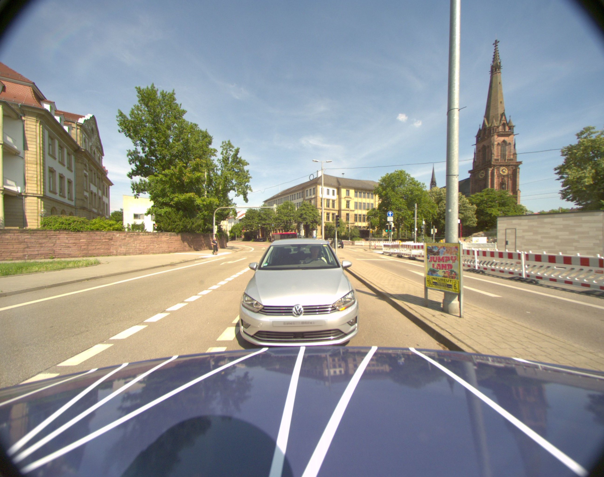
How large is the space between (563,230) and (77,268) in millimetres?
25386

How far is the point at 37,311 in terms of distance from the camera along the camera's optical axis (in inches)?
213

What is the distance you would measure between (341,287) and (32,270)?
16162mm

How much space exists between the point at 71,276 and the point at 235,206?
2091cm

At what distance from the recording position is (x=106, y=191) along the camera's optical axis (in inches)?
1992

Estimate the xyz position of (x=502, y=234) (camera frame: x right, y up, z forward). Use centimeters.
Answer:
(1194, 36, 1269)

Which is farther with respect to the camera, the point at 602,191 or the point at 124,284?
the point at 602,191

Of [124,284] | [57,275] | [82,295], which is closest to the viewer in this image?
[82,295]

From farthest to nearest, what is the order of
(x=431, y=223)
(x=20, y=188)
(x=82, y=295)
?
(x=431, y=223)
(x=20, y=188)
(x=82, y=295)

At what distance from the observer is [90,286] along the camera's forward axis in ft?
27.4

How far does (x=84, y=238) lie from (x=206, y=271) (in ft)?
45.3

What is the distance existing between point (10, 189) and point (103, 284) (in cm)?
2698

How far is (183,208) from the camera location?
2504cm

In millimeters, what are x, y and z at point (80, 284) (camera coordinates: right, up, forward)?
(-8973, -1765, 8566)

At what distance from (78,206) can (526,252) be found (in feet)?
170

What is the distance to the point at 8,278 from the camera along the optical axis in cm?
861

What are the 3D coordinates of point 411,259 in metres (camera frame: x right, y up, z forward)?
(8.15, -1.38, 15.91)

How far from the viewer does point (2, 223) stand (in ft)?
65.2

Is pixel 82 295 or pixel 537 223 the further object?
pixel 537 223

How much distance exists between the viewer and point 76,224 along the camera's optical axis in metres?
17.0

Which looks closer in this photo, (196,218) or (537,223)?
(537,223)

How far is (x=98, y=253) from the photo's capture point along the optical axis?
1799cm

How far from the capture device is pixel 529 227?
11775mm
